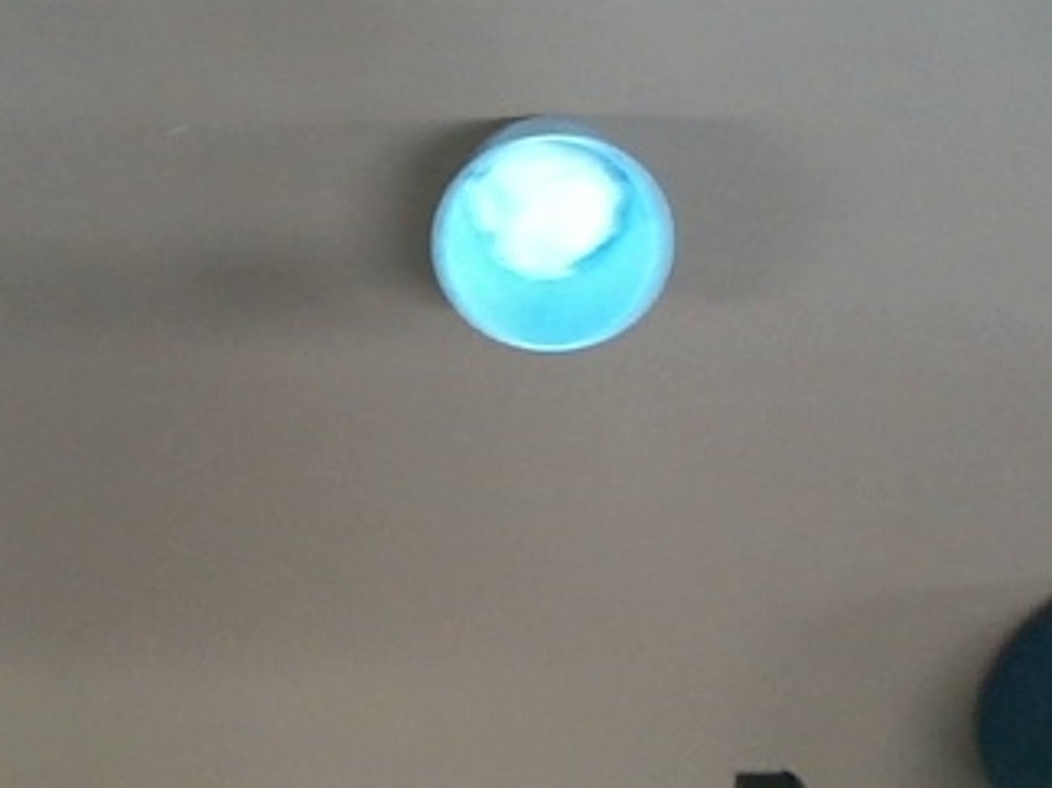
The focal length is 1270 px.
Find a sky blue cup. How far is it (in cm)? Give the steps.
Position in the image: (578, 310)
Endpoints: (462, 170), (643, 314)
Span in pixels = sqrt((643 - 462)^2 + (314 - 170)^2) = 231 px
Physical span: about 8.7 cm
Distance = focal length * physical span / span in pixels = 1270 * 8.7 / 231 = 47.8 cm
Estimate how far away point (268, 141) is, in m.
0.50
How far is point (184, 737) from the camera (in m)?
0.61
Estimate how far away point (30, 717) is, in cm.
61.2
